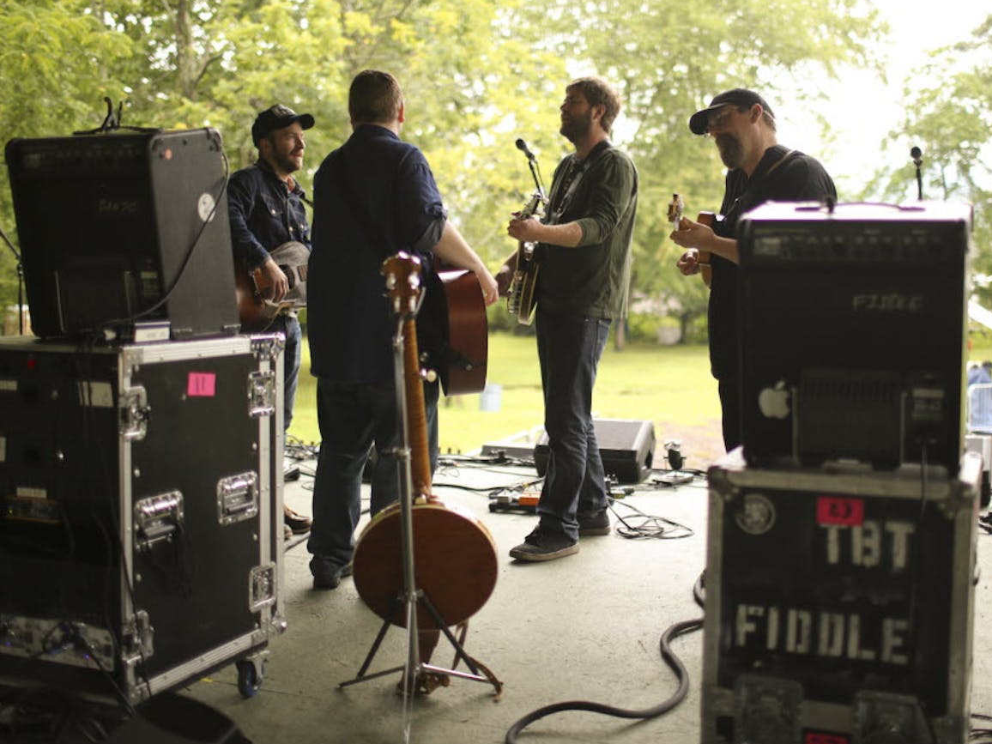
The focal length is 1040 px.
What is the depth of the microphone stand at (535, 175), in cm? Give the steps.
Edges: (528, 148), (541, 201)
Physical size ≈ 20.2 cm
Apparent size = √((541 - 528)² + (201 - 148)²) = 55 px
Depth = focal length × physical size / apparent size = 1040 × 20.2 / 55 = 382.0 cm
